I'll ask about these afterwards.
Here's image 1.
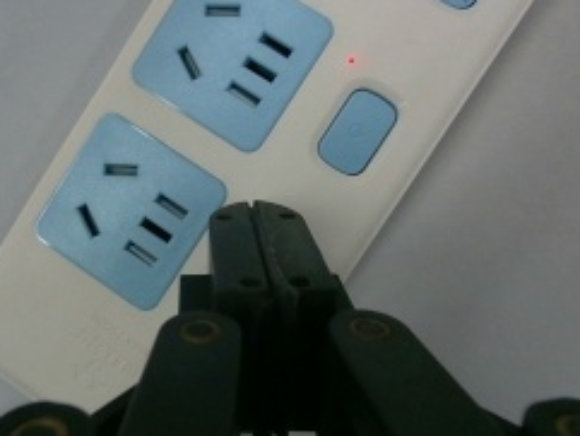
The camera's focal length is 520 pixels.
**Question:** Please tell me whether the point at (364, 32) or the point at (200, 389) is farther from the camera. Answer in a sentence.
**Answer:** Of the pair the point at (364, 32) and the point at (200, 389), the one farther out is the point at (364, 32).

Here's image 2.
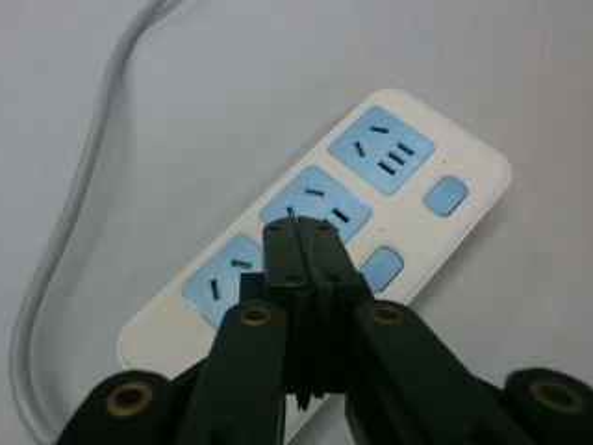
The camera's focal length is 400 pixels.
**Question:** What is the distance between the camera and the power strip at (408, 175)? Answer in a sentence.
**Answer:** The depth of the power strip at (408, 175) is 6.7 inches.

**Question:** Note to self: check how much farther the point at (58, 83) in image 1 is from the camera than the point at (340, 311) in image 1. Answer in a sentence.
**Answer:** The additional distance from the camera to the point at (58, 83) in image 1, beyond the point at (340, 311) in image 1, is 2.6 inches.

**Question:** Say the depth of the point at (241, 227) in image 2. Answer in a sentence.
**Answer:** The range from the camera to the point at (241, 227) in image 2 is 6.4 inches.

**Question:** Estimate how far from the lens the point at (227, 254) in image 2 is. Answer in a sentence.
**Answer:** The z-distance from the camera to the point at (227, 254) in image 2 is 6.2 inches.

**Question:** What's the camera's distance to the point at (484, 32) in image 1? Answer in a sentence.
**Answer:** The estimated depth of the point at (484, 32) in image 1 from the camera is 4.6 inches.

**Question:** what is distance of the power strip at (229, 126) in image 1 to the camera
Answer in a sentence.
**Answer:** The power strip at (229, 126) in image 1 sits 4.5 inches from the camera.

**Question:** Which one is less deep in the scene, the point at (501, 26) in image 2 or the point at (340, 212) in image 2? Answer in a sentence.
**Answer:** Of the point at (501, 26) in image 2 and the point at (340, 212) in image 2, nearest the camera position is the point at (340, 212) in image 2.

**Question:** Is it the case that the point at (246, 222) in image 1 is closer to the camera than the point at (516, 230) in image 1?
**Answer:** Yes

